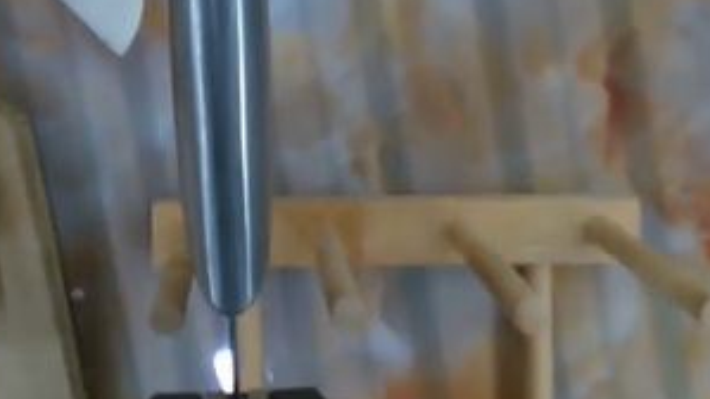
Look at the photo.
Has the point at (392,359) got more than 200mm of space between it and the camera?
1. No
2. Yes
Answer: 2
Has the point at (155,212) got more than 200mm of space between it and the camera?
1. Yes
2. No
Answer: 1
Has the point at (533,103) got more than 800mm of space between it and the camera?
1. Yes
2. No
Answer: 2
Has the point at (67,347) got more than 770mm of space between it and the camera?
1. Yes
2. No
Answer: 2
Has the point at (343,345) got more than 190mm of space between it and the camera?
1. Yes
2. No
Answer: 1
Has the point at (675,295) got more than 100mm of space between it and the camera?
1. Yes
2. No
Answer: 1
